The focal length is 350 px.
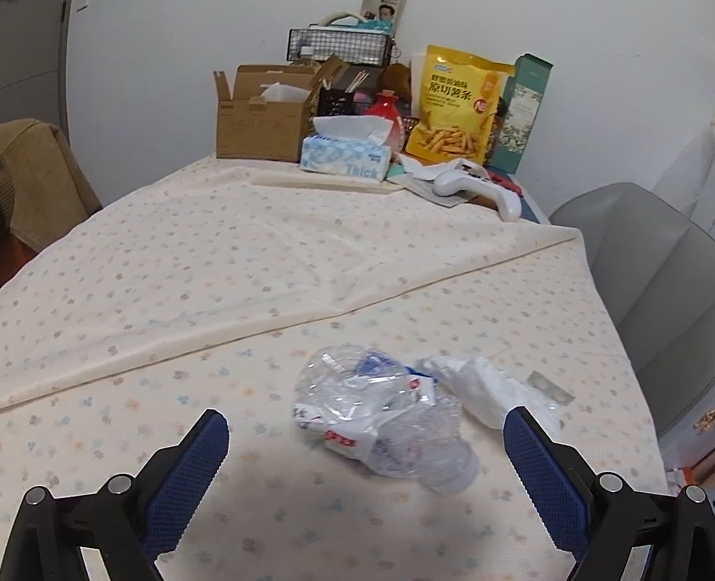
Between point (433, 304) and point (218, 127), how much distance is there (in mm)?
507

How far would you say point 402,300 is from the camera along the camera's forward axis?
1.034ft

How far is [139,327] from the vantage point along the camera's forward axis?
0.237 metres

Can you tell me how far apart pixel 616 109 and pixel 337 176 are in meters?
0.928

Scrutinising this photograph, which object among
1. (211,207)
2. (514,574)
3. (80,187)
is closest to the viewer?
(514,574)

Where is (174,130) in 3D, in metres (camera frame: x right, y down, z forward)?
(-0.658, -0.589, 1.034)

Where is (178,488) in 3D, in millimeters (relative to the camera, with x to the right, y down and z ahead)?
(-47, 50, 70)

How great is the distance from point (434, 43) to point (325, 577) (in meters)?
1.085

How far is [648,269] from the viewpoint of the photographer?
19.79 inches

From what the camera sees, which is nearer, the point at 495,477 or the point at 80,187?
the point at 495,477

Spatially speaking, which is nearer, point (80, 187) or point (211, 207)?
point (211, 207)

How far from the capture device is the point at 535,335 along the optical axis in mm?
306

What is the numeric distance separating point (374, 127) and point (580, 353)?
1.479 ft

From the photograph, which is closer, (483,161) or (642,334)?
(642,334)

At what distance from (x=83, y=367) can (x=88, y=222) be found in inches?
10.28

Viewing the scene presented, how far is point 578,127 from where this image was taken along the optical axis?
31.71 inches

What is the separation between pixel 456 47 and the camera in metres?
0.771

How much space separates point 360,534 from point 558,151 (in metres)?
1.084

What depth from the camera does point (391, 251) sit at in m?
0.381

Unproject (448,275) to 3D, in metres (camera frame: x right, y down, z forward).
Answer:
(0.094, -0.016, 0.354)

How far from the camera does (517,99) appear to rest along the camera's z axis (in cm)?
75.8

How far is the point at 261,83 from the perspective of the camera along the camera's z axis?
0.561m

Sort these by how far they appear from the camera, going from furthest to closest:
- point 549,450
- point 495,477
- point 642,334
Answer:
point 642,334 → point 495,477 → point 549,450
